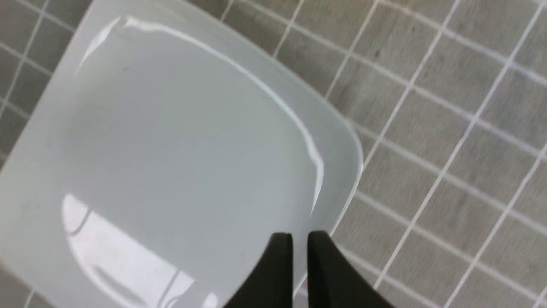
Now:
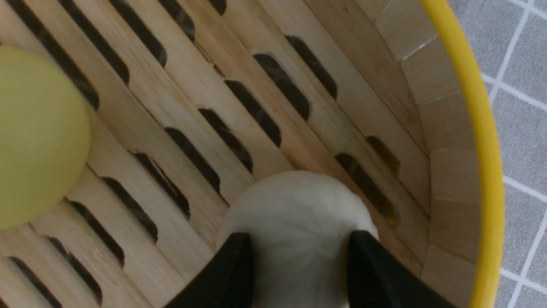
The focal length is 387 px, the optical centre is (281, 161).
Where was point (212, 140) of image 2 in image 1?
out of view
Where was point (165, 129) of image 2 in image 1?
out of view
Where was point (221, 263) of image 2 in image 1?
on the gripper
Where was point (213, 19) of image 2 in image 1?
out of view
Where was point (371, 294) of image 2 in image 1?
on the gripper
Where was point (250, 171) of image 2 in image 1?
out of view
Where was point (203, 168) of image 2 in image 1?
out of view
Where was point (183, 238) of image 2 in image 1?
out of view
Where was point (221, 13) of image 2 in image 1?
out of view
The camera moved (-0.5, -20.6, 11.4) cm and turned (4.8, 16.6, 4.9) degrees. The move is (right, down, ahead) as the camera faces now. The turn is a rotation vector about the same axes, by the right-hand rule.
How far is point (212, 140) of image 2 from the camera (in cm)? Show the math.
In image 1: out of view, so can't triangulate
Estimated depth ≈ 14.7 cm
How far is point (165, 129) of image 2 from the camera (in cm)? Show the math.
In image 1: out of view, so can't triangulate
Estimated depth ≈ 14.5 cm
